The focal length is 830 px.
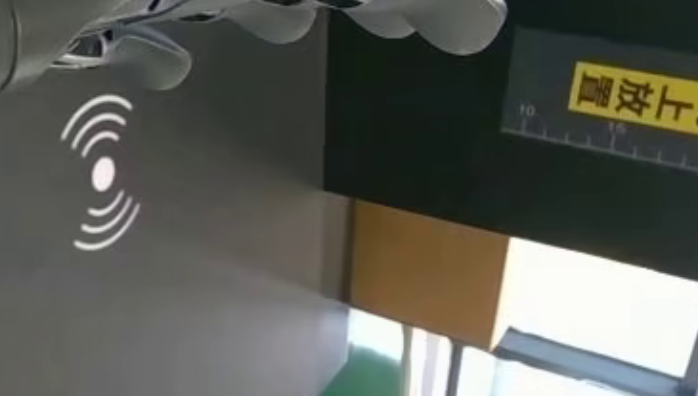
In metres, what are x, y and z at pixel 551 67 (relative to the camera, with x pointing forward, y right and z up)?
(0.312, 0.074, 0.047)

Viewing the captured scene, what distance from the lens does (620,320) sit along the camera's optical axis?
2837mm

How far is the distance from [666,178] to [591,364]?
107.46 inches

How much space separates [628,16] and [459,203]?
0.099m

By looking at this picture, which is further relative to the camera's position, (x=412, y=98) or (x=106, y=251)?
(x=412, y=98)

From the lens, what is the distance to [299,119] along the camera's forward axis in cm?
35.2

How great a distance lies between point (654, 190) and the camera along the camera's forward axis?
312 mm

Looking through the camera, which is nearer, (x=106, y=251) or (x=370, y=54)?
(x=106, y=251)

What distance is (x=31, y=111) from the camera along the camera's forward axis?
0.204 m

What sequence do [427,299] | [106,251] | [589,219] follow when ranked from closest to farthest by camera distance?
1. [106,251]
2. [589,219]
3. [427,299]

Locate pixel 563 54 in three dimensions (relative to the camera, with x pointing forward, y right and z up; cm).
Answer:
(30.8, 7.7, 5.2)

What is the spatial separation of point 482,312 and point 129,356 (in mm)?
238

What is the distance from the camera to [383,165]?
36.3 centimetres

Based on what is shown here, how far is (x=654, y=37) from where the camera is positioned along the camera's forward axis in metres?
0.293

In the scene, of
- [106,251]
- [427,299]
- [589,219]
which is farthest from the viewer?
[427,299]

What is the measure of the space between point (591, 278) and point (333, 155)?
262.4cm

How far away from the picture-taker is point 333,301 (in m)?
0.449

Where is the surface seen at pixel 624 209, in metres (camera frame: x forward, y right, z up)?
(0.320, 0.103, -0.005)

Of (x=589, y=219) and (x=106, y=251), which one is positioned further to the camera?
(x=589, y=219)

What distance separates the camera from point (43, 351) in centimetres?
22.7

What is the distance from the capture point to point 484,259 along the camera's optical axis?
0.438 meters

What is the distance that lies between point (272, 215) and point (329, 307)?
10.8 centimetres

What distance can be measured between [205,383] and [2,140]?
15.9 centimetres
